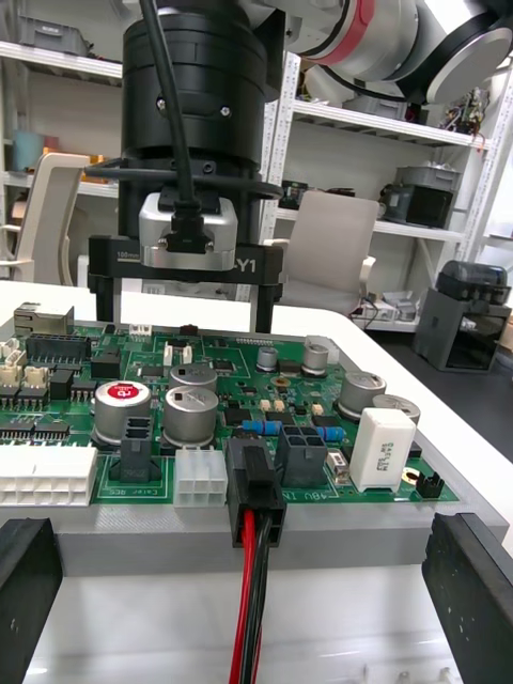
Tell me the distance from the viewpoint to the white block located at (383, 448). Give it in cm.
12.6 cm
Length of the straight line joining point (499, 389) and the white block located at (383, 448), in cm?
292.4 cm
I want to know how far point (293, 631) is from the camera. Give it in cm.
13.2 cm
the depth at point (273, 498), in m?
0.102 m
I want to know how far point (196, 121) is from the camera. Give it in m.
0.222 m
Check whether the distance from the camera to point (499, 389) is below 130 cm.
No
